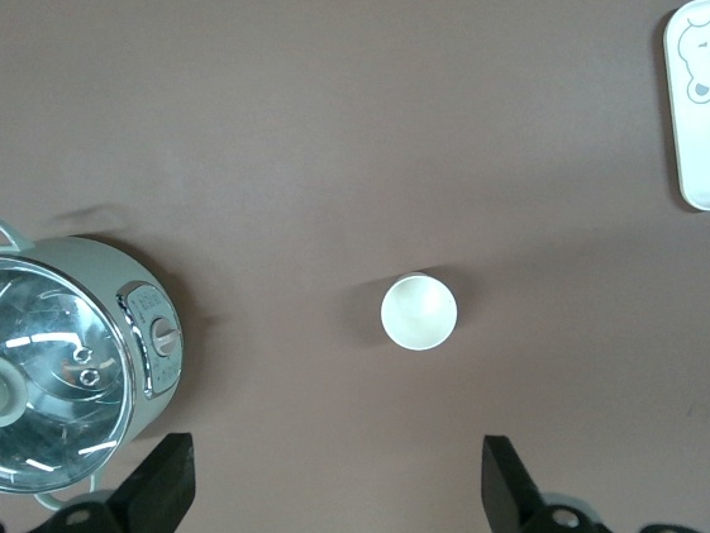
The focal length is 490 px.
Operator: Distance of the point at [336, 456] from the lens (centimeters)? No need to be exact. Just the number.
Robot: 61
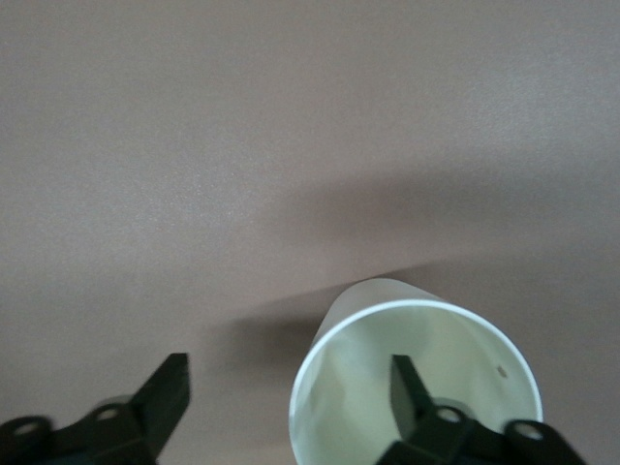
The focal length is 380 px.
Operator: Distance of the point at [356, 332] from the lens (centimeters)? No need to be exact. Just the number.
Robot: 19
